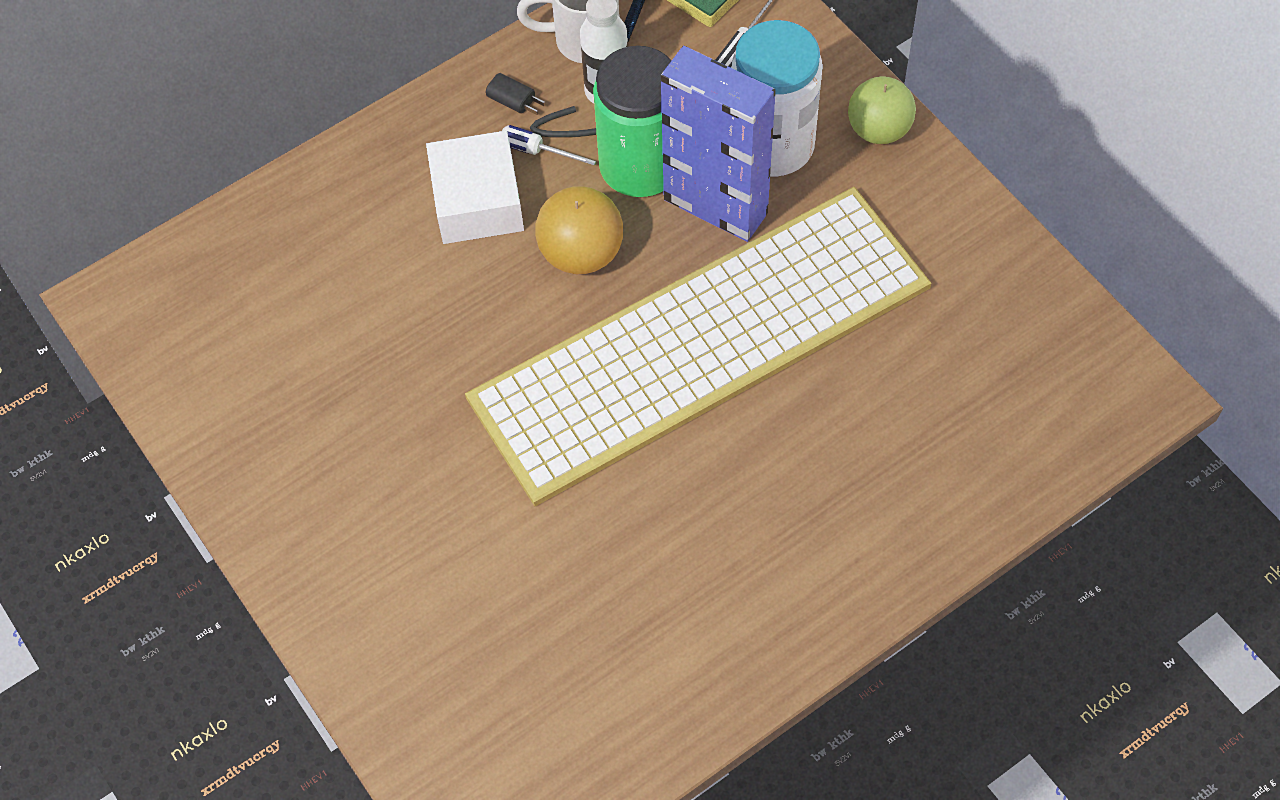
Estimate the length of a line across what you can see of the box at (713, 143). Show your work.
Physical size ≈ 10.6 cm
Opposite edges: (662, 140), (771, 147)
Size in the image = √((771 - 662)² + (147 - 140)²) = 109 px
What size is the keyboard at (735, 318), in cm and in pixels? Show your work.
Physical size ≈ 43.2 cm
Opposite edges: (499, 450), (891, 233)
Size in the image = √((891 - 499)² + (450 - 233)²) = 448 px
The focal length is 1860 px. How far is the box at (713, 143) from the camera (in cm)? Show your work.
Distance = focal length × physical size / size in the image = 1860 × 10.6 / 109 = 180.9 cm
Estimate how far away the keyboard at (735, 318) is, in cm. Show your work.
Distance = focal length × physical size / size in the image = 1860 × 43.2 / 448 = 179.4 cm
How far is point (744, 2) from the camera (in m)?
1.944
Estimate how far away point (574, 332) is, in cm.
176.6
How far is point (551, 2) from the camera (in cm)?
187.0
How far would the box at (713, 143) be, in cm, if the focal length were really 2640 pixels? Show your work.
Distance = focal length × physical size / size in the image = 2640 × 10.6 / 109 = 256.7 cm
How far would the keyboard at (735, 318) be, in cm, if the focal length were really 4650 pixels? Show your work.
Distance = focal length × physical size / size in the image = 4650 × 43.2 / 448 = 448.4 cm
